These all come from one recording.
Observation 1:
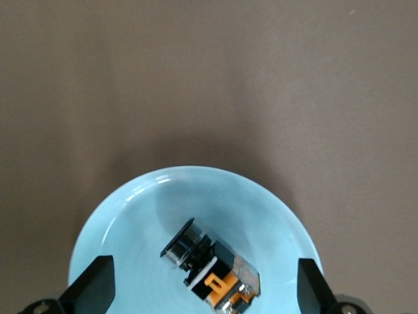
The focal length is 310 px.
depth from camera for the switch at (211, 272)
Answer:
~203 mm
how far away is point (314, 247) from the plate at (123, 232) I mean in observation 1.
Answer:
~140 mm
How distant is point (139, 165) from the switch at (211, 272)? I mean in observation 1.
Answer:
~95 mm
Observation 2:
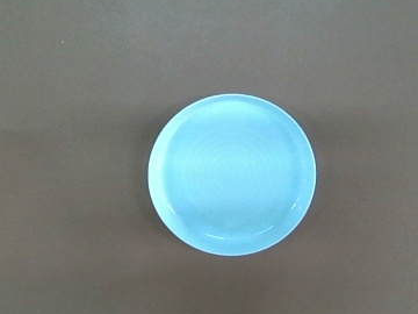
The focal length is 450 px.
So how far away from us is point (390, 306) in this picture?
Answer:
~548 mm
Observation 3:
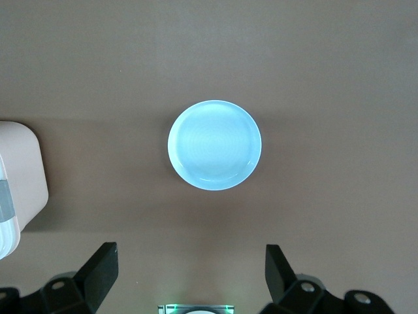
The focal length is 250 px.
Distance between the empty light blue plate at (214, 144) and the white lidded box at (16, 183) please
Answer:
~349 mm
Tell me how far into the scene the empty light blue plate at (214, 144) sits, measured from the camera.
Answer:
~513 mm
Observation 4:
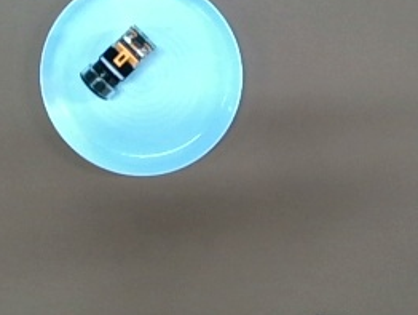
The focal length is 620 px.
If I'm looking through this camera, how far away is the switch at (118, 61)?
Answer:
~534 mm
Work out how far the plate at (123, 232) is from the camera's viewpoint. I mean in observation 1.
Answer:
~242 mm
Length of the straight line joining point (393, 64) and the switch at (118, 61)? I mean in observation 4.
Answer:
~258 mm
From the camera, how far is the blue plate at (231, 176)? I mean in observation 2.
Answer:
~509 mm
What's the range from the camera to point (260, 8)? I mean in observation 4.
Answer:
~565 mm
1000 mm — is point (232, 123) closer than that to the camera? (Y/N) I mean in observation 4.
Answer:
Y
